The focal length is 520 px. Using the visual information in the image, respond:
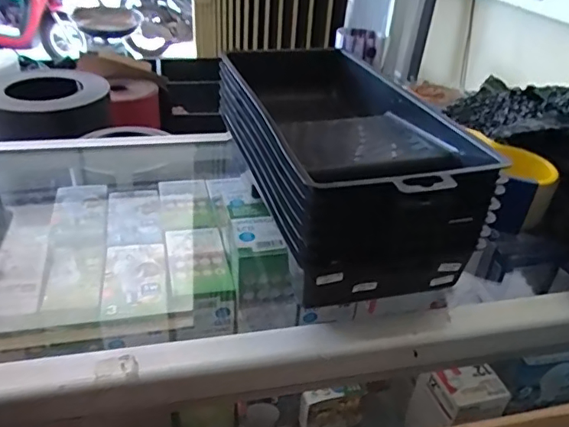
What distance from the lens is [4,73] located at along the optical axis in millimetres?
1046

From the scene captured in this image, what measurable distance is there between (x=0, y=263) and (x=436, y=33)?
1.635 metres

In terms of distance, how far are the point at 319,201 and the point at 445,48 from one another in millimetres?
1651

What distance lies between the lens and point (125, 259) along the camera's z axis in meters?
0.558

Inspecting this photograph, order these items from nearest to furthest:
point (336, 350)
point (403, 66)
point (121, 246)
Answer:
1. point (336, 350)
2. point (121, 246)
3. point (403, 66)

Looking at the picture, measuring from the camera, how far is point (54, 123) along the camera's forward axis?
937 millimetres

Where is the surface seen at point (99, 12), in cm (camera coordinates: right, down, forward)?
(-67.0, -72.8, 188.0)

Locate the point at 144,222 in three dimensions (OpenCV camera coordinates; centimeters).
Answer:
(-16.8, 1.1, 62.2)

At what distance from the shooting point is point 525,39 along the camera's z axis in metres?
1.522

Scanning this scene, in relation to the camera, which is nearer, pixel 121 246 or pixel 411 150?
pixel 411 150

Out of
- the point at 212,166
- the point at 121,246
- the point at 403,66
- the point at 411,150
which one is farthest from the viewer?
the point at 403,66

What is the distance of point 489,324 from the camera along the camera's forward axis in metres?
0.417

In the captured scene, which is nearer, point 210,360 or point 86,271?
point 210,360

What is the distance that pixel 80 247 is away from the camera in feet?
1.875

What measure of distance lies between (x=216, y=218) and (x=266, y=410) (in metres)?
0.234

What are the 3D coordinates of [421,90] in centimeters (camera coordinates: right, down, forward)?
(28.9, -26.1, 111.2)

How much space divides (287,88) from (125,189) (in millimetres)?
250

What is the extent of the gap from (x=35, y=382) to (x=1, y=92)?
859 mm

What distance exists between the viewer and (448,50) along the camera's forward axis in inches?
70.80

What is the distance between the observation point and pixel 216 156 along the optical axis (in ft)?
2.306

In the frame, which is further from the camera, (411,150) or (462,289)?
(462,289)

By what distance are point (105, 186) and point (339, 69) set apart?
1.110 ft

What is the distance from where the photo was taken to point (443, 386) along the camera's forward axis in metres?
0.513
